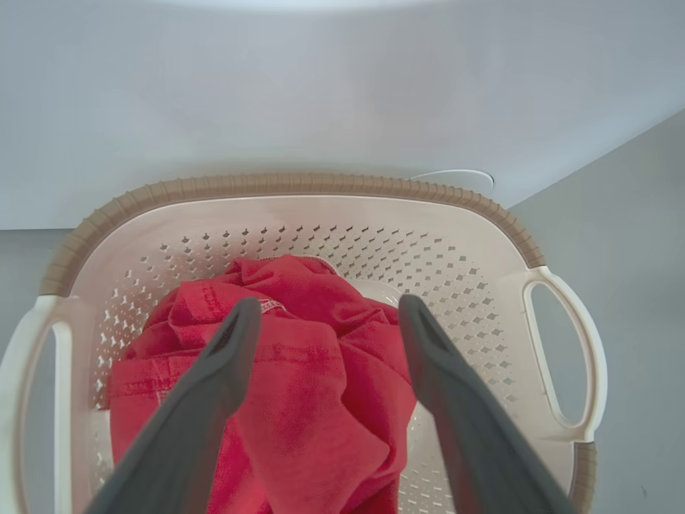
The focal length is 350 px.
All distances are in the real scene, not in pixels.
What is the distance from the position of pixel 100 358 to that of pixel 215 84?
171 mm

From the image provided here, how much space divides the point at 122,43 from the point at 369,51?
9.1 centimetres

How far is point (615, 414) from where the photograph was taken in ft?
1.43

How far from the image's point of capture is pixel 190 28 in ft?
0.39

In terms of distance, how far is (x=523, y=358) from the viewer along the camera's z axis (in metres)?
0.26

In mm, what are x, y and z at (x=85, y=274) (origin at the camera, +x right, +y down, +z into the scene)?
(-142, 10, 186)

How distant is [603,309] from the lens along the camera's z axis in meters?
0.48

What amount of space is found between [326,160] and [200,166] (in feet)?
0.23

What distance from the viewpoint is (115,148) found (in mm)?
164

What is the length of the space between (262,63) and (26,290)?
0.979ft

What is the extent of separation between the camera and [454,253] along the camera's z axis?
0.907ft

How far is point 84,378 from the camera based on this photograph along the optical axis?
0.19 metres

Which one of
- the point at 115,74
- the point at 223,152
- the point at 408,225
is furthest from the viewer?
the point at 408,225

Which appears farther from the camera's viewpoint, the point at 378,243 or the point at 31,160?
the point at 378,243

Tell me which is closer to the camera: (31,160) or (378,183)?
(31,160)

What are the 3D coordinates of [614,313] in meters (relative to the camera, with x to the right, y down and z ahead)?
(0.369, 0.077, 0.485)

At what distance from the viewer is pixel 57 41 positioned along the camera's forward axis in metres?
0.11
